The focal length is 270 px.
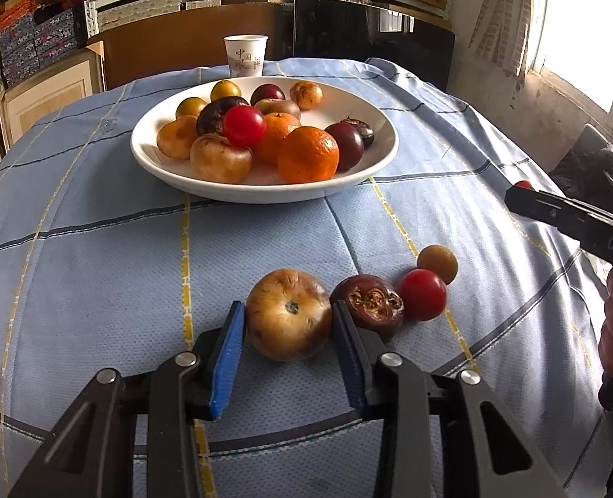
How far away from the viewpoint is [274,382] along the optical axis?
122mm

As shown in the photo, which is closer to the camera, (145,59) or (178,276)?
(178,276)

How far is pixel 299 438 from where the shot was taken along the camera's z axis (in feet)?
0.346

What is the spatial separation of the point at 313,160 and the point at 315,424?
0.503ft

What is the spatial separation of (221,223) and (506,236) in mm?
260

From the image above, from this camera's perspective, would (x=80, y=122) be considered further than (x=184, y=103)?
Yes

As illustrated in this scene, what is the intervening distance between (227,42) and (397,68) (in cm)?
38.8

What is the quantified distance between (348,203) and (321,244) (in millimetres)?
49

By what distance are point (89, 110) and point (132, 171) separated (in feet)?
0.999

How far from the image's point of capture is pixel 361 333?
0.312ft

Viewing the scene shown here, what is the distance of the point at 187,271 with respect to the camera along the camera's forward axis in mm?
156

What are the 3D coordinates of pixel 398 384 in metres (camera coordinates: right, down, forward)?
(0.027, 0.038, 0.066)

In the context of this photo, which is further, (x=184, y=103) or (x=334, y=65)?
(x=334, y=65)

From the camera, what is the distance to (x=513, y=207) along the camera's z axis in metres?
0.142

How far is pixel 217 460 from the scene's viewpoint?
0.303 feet

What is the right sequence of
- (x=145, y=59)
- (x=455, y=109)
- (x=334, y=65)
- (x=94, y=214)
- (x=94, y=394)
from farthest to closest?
1. (x=145, y=59)
2. (x=334, y=65)
3. (x=455, y=109)
4. (x=94, y=214)
5. (x=94, y=394)

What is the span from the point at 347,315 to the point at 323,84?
0.311 m

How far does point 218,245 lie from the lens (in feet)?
0.561

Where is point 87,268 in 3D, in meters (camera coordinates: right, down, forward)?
(-0.155, 0.015, 0.145)

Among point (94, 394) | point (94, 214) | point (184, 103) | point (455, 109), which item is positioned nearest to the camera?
point (94, 394)

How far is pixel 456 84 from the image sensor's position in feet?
4.097

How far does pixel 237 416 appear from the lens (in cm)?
10.9

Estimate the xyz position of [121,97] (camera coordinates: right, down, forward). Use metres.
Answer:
(-0.329, -0.274, 0.346)
